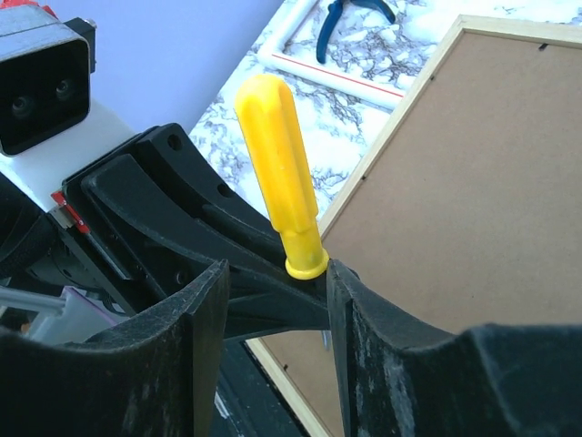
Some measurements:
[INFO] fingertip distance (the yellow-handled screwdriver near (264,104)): 3 inches
